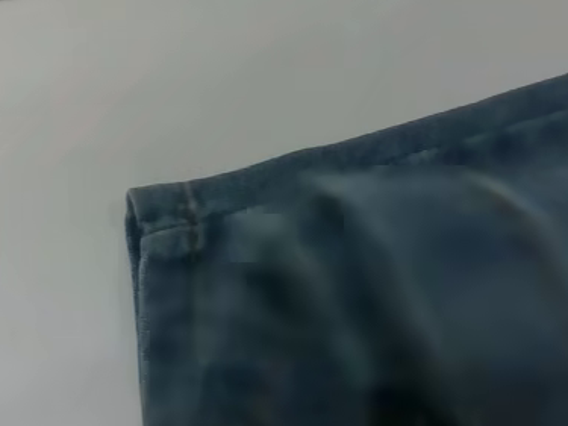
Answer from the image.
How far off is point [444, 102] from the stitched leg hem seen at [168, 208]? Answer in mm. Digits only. 98
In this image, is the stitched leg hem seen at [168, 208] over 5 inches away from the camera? Yes.
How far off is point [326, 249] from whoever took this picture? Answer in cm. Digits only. 28.4
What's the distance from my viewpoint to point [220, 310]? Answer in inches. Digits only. 10.9
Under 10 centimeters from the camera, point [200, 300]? No.
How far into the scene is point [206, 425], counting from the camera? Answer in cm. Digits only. 26.7
